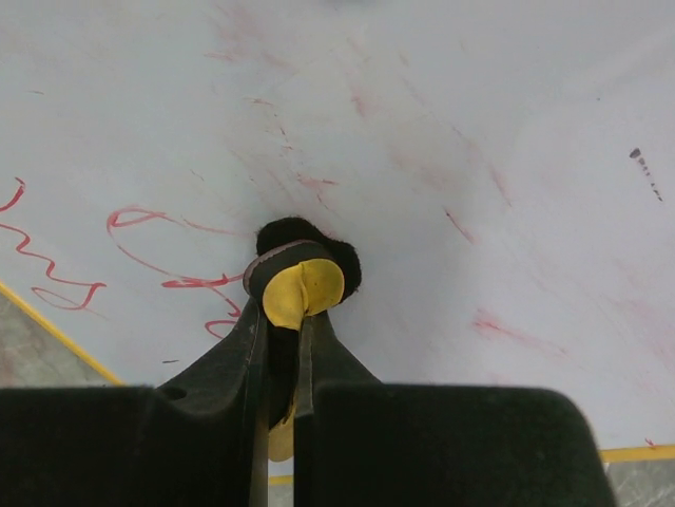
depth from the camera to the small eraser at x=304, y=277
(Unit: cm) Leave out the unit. 12.4
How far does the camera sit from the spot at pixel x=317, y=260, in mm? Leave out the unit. 126
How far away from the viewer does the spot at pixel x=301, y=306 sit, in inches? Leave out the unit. 4.9
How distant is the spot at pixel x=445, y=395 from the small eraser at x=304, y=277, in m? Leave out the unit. 0.090
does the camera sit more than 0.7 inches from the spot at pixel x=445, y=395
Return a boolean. True
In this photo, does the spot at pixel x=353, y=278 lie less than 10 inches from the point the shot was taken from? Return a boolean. True
